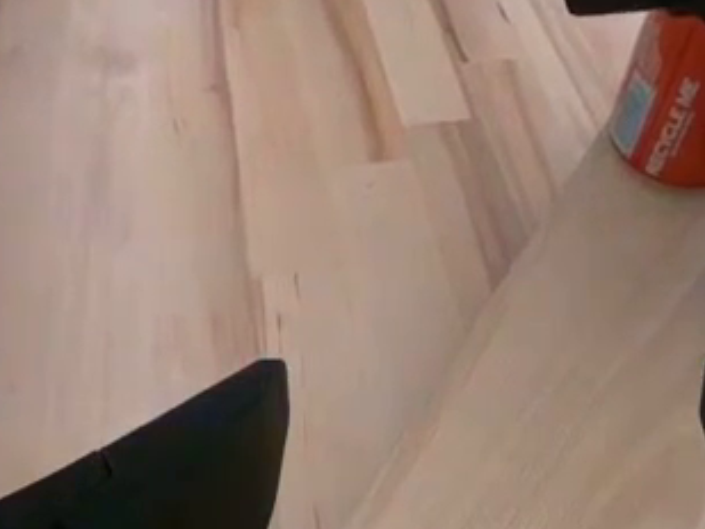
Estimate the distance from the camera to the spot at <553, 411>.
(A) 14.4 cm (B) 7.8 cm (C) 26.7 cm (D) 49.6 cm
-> C
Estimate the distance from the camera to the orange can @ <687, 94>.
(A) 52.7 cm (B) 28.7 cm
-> B
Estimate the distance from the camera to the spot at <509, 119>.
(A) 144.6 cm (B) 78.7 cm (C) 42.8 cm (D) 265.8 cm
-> C
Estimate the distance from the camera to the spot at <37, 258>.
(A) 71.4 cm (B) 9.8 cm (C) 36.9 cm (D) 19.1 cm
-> C
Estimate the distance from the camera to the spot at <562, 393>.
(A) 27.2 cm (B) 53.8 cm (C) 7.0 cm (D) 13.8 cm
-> A
